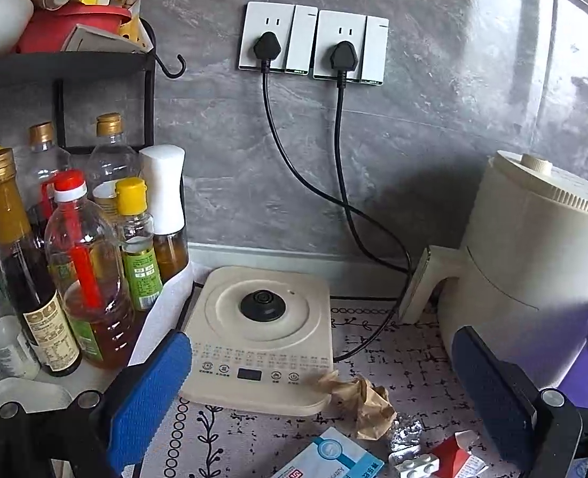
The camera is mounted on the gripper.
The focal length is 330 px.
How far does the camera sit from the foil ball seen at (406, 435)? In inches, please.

About 10 in.

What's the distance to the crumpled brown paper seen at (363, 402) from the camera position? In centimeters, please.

About 26 cm.

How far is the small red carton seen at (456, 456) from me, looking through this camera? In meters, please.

About 0.22 m.

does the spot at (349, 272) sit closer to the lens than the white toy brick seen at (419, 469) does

Nope.

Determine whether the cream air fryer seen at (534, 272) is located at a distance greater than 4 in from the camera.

Yep.

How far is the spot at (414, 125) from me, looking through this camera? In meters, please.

About 0.40 m.

